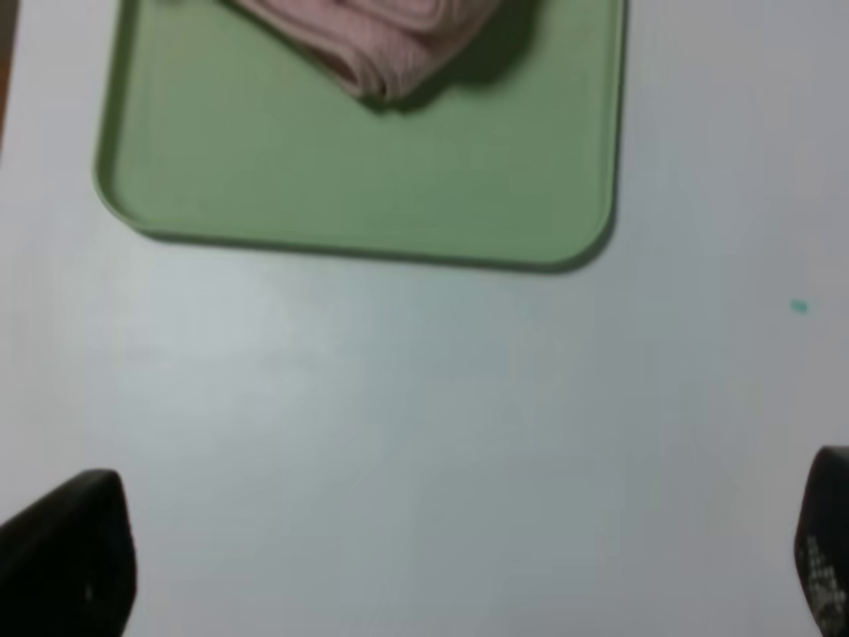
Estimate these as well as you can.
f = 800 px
The straight-line distance between the gripper tips and the tray near <357, 173> is 11.9 inches.
